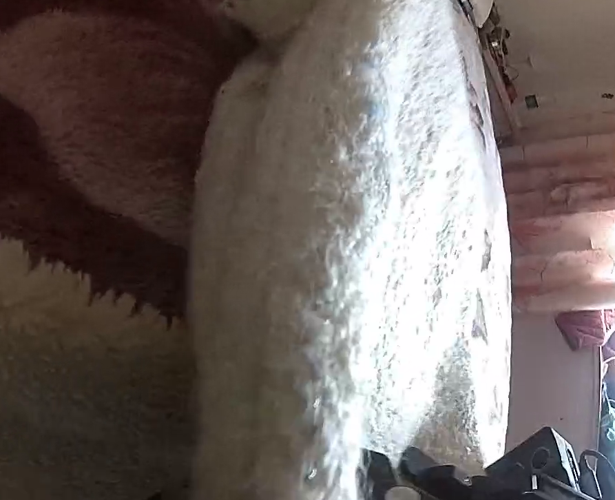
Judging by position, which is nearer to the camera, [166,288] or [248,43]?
[166,288]

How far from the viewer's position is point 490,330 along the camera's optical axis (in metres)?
0.545

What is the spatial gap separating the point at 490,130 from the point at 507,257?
28.5 centimetres

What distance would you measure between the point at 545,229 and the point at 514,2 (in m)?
0.895

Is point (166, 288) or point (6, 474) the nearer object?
point (6, 474)

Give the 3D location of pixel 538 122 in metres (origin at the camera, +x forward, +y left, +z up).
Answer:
(1.550, -0.987, 0.571)

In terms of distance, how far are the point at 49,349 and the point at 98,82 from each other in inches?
3.25

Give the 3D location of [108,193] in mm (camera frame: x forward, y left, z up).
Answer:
(114, 59, 18)

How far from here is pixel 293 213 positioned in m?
0.091

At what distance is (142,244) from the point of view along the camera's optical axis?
0.398 feet

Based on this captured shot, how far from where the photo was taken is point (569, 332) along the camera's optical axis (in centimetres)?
125.2

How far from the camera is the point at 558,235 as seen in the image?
4.364 feet

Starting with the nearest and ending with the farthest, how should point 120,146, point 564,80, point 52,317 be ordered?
point 52,317, point 120,146, point 564,80

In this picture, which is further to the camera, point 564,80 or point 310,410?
point 564,80

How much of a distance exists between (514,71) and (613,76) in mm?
526

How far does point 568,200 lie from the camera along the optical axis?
1.324m

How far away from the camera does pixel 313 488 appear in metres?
0.066

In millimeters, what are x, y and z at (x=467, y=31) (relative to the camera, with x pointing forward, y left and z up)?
(892, -397, 553)

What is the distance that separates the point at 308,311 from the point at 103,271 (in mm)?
64

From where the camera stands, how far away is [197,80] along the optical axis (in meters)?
0.150

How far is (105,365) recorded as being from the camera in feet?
0.337

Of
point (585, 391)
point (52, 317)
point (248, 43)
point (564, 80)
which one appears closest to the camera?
point (52, 317)
